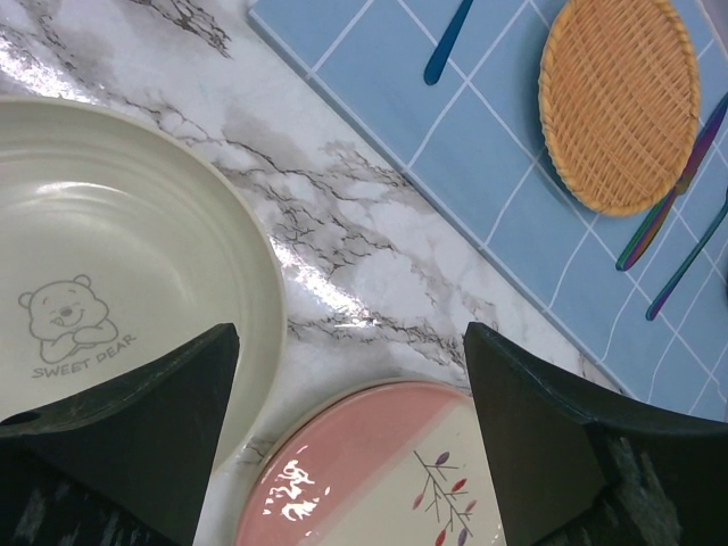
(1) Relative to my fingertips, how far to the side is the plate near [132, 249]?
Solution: Left 4.3 inches.
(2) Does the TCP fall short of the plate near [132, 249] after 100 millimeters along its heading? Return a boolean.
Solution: False
